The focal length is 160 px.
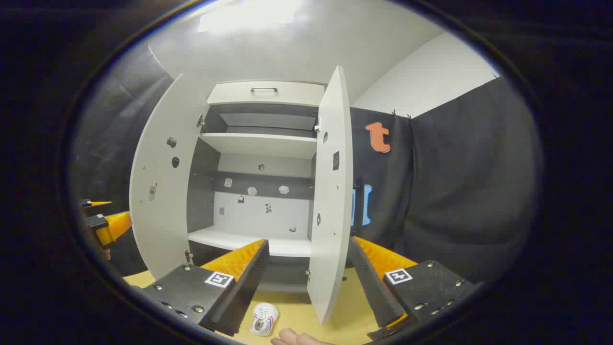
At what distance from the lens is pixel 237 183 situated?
0.74 m

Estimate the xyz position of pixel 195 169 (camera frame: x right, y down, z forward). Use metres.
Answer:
(-0.451, -0.030, 0.497)

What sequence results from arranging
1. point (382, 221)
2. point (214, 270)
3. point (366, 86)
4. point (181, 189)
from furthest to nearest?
point (366, 86) → point (382, 221) → point (181, 189) → point (214, 270)

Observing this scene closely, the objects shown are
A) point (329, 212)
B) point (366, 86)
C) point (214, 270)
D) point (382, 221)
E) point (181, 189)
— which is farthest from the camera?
point (366, 86)

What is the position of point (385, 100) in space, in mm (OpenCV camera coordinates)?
(914, -992, 1421)

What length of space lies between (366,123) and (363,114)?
91mm

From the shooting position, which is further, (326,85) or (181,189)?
(326,85)

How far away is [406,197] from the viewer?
0.96m

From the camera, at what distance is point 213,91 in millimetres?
491

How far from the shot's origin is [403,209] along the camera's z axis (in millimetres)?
952

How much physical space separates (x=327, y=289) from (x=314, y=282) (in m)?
0.14

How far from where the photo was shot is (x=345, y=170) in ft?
0.83

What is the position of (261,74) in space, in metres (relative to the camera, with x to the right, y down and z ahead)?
(-0.561, -1.422, 1.435)

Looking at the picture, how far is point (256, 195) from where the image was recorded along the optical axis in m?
0.75

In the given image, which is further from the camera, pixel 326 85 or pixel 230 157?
pixel 230 157

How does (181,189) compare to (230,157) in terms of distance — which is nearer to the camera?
(181,189)

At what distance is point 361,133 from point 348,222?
3.096 feet

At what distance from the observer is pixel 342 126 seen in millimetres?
280

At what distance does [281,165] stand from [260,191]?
187 millimetres

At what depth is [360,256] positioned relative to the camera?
106 mm

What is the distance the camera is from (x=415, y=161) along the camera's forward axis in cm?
96.9

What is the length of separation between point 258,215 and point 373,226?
738mm

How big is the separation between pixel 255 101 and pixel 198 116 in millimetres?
238
